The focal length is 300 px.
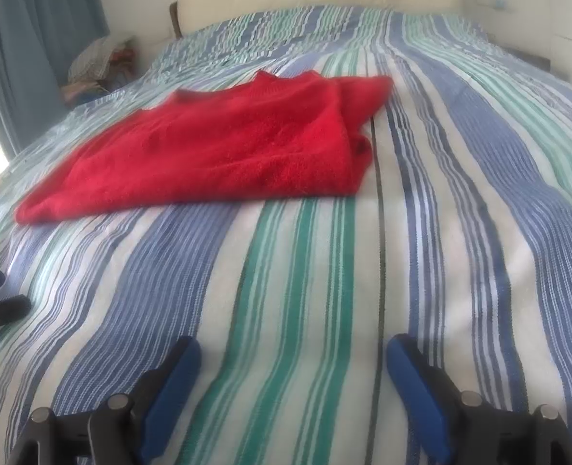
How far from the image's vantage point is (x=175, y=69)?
45.71 inches

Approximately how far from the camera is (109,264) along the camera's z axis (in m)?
0.141

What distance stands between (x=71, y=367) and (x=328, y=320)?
0.111m

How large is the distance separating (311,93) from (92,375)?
262 mm

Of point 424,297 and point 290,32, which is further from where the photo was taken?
point 290,32

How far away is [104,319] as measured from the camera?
11.3cm

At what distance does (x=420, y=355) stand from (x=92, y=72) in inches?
93.93

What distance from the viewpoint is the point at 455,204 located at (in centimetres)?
12.5

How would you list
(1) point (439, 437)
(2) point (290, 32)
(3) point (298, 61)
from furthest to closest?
1. (2) point (290, 32)
2. (3) point (298, 61)
3. (1) point (439, 437)

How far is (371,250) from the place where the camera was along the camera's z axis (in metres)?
0.116

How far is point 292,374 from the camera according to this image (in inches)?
3.26

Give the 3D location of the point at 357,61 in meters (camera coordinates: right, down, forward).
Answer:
(0.104, -0.261, 0.387)

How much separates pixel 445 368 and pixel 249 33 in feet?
5.041

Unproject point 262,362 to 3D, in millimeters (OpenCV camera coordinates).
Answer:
(-8, 41, 88)

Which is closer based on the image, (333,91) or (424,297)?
(424,297)

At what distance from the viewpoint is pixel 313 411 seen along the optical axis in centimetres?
7.2

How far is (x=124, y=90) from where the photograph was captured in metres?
1.005

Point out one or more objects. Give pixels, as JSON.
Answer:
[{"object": "blue curtain", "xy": [28, 41]}]
